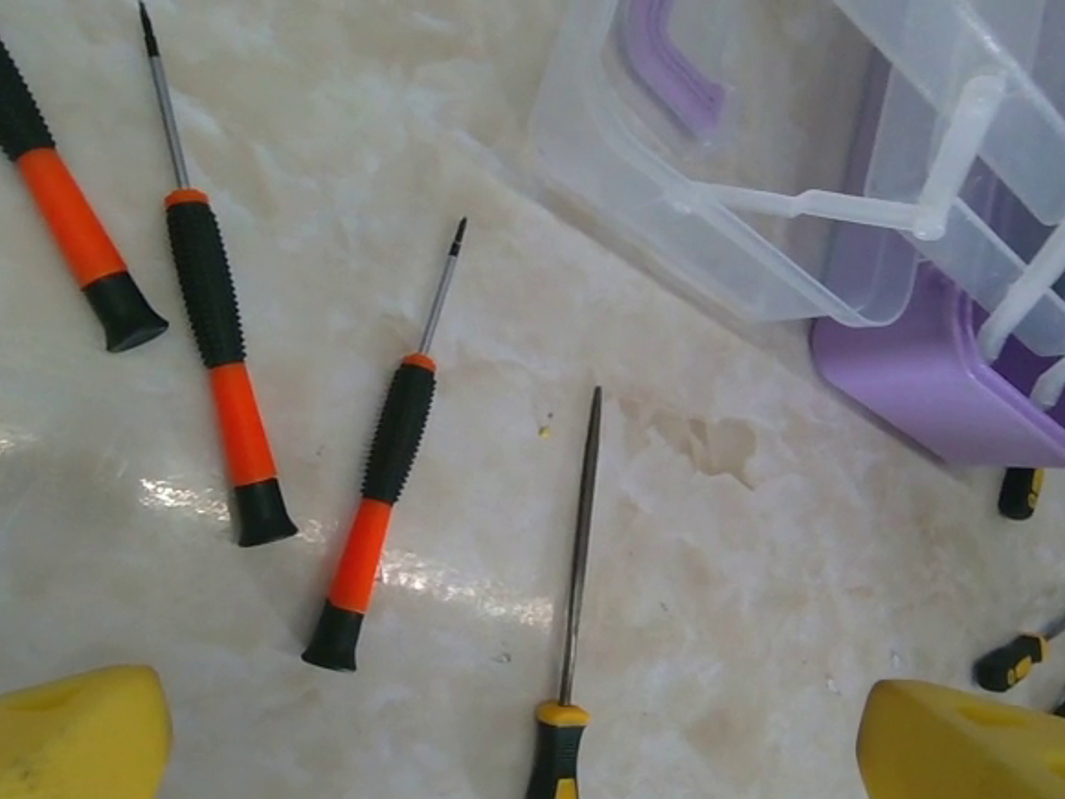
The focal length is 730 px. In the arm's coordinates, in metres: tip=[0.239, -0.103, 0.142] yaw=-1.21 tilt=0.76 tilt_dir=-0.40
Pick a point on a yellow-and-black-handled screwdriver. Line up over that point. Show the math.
Yellow-and-black-handled screwdriver: pixel (1005, 665)
Going straight down, the gripper lands at: (261, 595)
Gap right in the picture: about 0.387 m
Gap up in the picture: about -0.062 m
Picture right, in the arm's axes = (cos(yaw), sin(yaw)) = (cos(-1.21), sin(-1.21)) = (0.353, -0.936)
Picture up, in the arm's axes = (-sin(yaw), cos(yaw)) = (0.936, 0.353)
Move = gap right * picture right + gap up * picture up = 0.387 * (0.353, -0.936) + (-0.062) * (0.936, 0.353) = (0.079, -0.384) m
Target = tip + move = (0.239, -0.103) + (0.079, -0.384) = (0.318, -0.487) m
Length of the move = sqrt(0.079^2 + (-0.384)^2) = 0.392 m
Already lined up (within 0.02 m)? 0.392 >= 0.02, so no
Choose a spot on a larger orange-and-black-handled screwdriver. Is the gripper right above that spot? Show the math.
Larger orange-and-black-handled screwdriver: pixel (197, 247)
Going straight down, the gripper lands at: (261, 595)
Gap right in the picture: about -0.022 m
Gap up in the picture: about 0.092 m
Picture right, in the arm's axes = (cos(yaw), sin(yaw)) = (cos(-1.21), sin(-1.21)) = (0.353, -0.936)
Picture up, in the arm's axes = (-sin(yaw), cos(yaw)) = (0.936, 0.353)
Move = gap right * picture right + gap up * picture up = -0.022 * (0.353, -0.936) + 0.092 * (0.936, 0.353) = (0.078, 0.053) m
Target = tip + move = (0.239, -0.103) + (0.078, 0.053) = (0.317, -0.050) m
Length of the move = sqrt(0.078^2 + 0.053^2) = 0.094 m
Lined up (within 0.02 m)? 0.094 >= 0.02, so no
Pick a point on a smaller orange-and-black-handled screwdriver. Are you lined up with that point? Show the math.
Smaller orange-and-black-handled screwdriver: pixel (414, 384)
Going straight down, the gripper lands at: (261, 595)
Gap right in the picture: about 0.040 m
Gap up in the picture: about 0.061 m
Picture right, in the arm's axes = (cos(yaw), sin(yaw)) = (cos(-1.21), sin(-1.21)) = (0.353, -0.936)
Picture up, in the arm's axes = (-sin(yaw), cos(yaw)) = (0.936, 0.353)
Move = gap right * picture right + gap up * picture up = 0.040 * (0.353, -0.936) + 0.061 * (0.936, 0.353) = (0.071, -0.016) m
Target = tip + move = (0.239, -0.103) + (0.071, -0.016) = (0.310, -0.119) m
Length of the move = sqrt(0.071^2 + (-0.016)^2) = 0.073 m
Lined up (within 0.02 m)? 0.073 >= 0.02, so no
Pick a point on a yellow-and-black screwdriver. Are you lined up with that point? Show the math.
Yellow-and-black screwdriver: pixel (551, 794)
Going straight down, the gripper lands at: (261, 595)
Gap right in the picture: about 0.092 m
Gap up in the picture: about -0.069 m
Picture right, in the arm's axes = (cos(yaw), sin(yaw)) = (cos(-1.21), sin(-1.21)) = (0.353, -0.936)
Picture up, in the arm's axes = (-sin(yaw), cos(yaw)) = (0.936, 0.353)
Move = gap right * picture right + gap up * picture up = 0.092 * (0.353, -0.936) + (-0.069) * (0.936, 0.353) = (-0.032, -0.110) m
Target = tip + move = (0.239, -0.103) + (-0.032, -0.110) = (0.207, -0.213) m
Length of the move = sqrt((-0.032)^2 + (-0.110)^2) = 0.115 m
Lined up (within 0.02 m)? 0.115 >= 0.02, so no
